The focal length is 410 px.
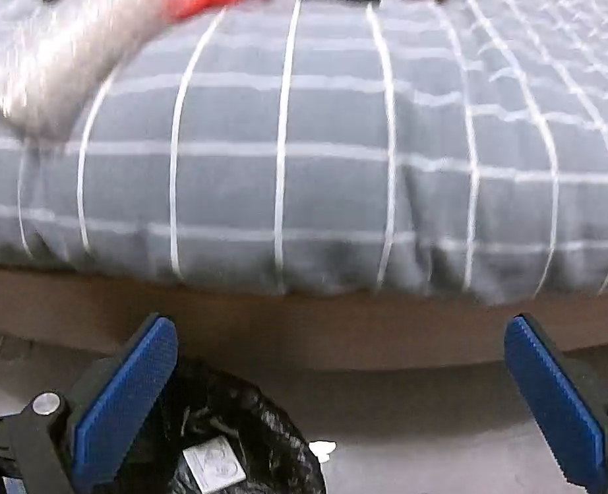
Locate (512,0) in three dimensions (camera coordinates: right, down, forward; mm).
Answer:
(189, -224, 287)

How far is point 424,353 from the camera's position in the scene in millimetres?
331

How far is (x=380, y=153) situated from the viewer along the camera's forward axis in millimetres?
173

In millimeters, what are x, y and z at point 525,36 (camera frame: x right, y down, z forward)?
(167, -158, 245)

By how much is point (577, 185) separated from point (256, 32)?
0.20 metres

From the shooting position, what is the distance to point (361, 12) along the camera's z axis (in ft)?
0.76

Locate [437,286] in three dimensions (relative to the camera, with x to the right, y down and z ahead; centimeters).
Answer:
(6.6, 2.1, 19.6)

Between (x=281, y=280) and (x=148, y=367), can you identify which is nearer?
(x=148, y=367)

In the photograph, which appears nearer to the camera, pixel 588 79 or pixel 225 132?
pixel 225 132

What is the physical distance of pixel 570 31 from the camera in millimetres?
264

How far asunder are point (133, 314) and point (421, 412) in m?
0.48

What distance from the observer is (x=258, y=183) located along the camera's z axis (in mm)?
170

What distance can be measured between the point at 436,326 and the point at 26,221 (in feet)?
0.90

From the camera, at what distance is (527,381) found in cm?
9.3

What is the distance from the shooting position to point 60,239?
0.18m

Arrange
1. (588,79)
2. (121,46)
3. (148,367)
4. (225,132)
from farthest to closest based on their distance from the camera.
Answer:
(588,79)
(121,46)
(225,132)
(148,367)

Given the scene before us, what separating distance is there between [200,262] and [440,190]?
114mm

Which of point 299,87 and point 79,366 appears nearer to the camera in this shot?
point 299,87

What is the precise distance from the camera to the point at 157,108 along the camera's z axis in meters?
0.17

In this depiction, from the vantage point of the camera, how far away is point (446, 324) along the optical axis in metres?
0.28

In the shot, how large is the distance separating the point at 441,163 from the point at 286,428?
0.27 metres

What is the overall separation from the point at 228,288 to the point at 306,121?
0.289 feet

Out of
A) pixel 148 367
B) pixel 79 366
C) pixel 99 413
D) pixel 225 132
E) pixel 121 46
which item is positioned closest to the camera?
pixel 99 413
